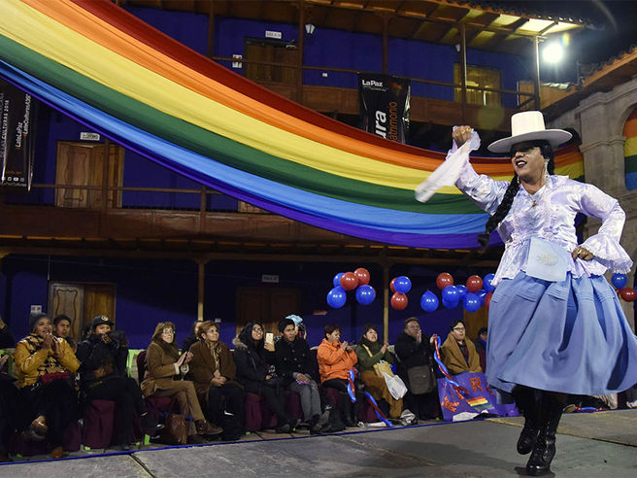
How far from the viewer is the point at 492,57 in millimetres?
15315

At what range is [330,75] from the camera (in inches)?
556

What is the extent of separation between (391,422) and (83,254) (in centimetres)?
779

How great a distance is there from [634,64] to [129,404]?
9.67 meters

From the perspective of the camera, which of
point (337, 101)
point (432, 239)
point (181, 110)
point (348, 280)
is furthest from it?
point (337, 101)

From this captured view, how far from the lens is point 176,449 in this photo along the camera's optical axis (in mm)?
3574

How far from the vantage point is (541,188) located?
2811mm

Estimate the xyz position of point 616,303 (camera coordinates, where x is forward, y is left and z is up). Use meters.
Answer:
(2.65, -1.29, -0.28)

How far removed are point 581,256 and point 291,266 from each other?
37.1ft

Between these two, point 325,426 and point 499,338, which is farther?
point 325,426

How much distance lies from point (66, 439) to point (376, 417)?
3.33 m

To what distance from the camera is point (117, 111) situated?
312 cm

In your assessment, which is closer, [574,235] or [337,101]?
[574,235]

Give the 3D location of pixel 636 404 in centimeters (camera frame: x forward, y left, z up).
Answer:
(816, -424, -221)

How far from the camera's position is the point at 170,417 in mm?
5566

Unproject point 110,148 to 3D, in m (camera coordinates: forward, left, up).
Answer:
(12.96, 4.53, 1.97)

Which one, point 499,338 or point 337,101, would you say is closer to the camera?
point 499,338

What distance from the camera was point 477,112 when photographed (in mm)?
13438

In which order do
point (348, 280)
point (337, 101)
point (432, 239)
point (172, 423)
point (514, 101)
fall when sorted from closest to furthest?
point (432, 239), point (172, 423), point (348, 280), point (337, 101), point (514, 101)

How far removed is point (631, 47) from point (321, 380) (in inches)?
296

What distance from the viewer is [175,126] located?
10.7ft

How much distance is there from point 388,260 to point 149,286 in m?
5.27

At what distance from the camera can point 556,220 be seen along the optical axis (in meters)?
2.75
